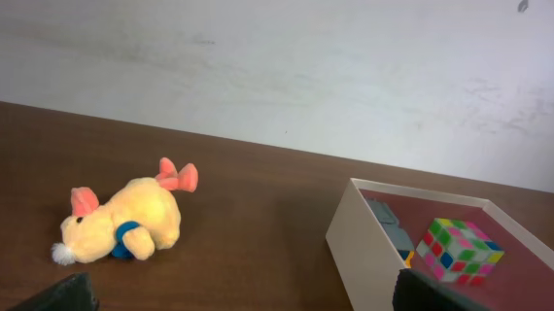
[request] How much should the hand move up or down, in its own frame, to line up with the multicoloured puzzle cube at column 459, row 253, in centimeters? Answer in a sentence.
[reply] You'd move 16.5 cm down.
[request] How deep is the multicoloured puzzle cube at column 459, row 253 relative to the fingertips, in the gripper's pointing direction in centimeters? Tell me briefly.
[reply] 21.3 cm along the approach axis.
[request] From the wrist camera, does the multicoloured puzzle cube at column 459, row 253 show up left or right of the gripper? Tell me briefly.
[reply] Right.
